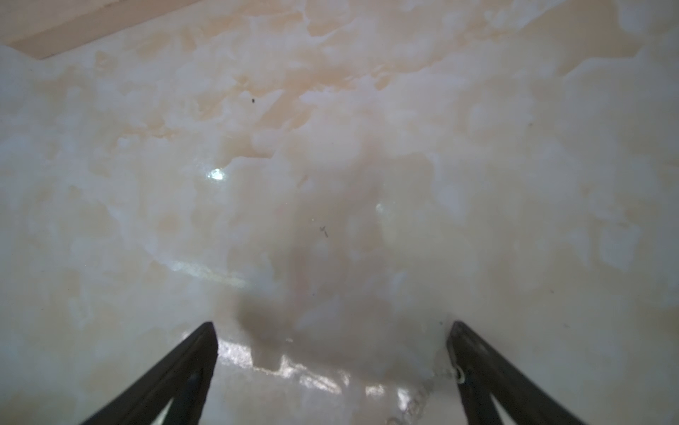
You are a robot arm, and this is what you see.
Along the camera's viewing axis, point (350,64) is 11 cm out.
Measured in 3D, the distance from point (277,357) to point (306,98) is 11 cm.
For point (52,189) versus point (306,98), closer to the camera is point (306,98).
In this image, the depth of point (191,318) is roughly 12 cm.
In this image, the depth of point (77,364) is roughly 12 cm.
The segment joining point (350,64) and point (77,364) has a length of 20 cm.
